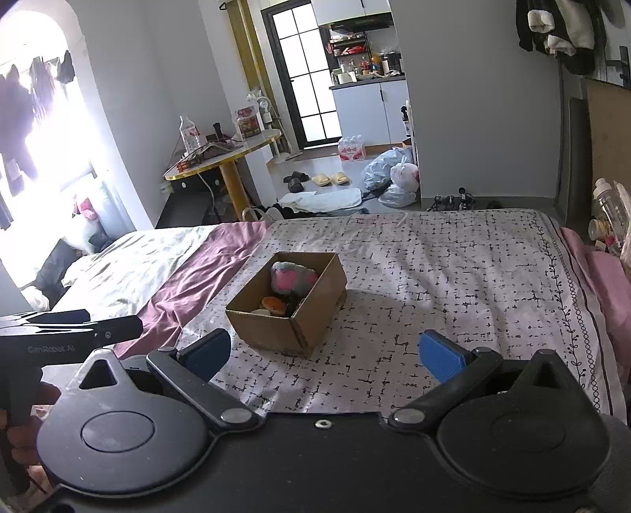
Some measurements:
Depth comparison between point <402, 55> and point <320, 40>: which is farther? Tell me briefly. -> My answer is point <320, 40>.
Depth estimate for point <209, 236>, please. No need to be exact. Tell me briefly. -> Looks like 1.0 m.
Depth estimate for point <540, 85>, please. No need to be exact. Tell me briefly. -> Maybe 1.0 m.
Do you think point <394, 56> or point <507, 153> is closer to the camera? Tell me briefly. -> Pretty sure it's point <507, 153>.
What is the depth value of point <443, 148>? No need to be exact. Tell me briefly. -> Maybe 1.5 m.
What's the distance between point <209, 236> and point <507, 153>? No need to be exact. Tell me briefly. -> roughly 1.6 m
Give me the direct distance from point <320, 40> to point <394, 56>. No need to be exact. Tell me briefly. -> It's about 0.9 m.
